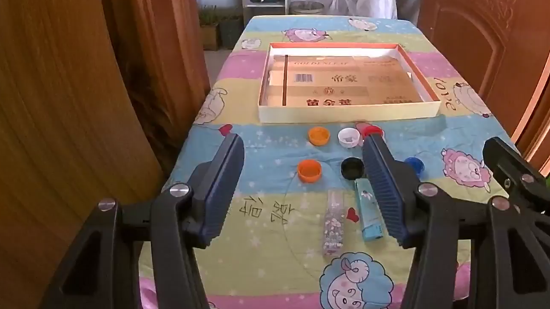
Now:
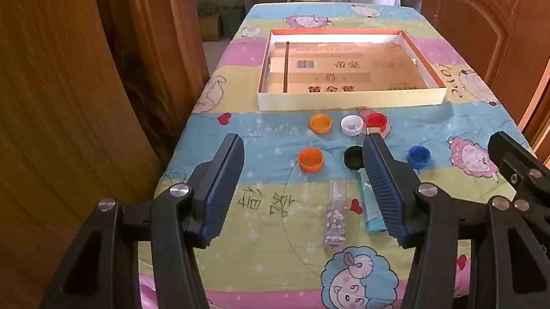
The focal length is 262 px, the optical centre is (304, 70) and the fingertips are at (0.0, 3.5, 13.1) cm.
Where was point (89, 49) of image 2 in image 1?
[97, 60]
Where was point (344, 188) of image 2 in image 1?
[342, 198]
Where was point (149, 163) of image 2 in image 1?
[153, 172]
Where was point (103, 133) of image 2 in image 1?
[109, 142]
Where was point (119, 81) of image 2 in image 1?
[125, 92]
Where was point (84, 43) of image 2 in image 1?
[92, 54]
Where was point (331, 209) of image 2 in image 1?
[329, 217]
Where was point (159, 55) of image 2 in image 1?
[162, 67]
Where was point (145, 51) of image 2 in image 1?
[149, 62]
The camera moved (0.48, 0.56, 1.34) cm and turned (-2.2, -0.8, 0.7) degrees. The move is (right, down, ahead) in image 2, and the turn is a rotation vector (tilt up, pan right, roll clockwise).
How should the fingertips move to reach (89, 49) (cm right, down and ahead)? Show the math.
Same point in image 1: (97, 60)
Lens distortion: too large to triangulate
Estimated depth ≈ 18.0 cm
Right of the camera ≈ -19.9 cm
Down from the camera ≈ -2.0 cm
Offset = (right, down, depth) − fingertips = (-19.9, -2.0, 18.0) − (0.0, 3.5, 13.1) = (-19.9, -5.5, 4.9) cm
Would closing now pinch that exact spot? no
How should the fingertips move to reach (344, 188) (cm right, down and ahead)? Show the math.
Same point in image 1: (342, 198)
Lens distortion: too large to triangulate
Estimated depth ≈ 26.2 cm
Right of the camera ≈ 4.3 cm
Down from the camera ≈ 12.9 cm
Offset = (right, down, depth) − fingertips = (4.3, 12.9, 26.2) − (0.0, 3.5, 13.1) = (4.3, 9.4, 13.1) cm
Would closing now pinch that exact spot? no
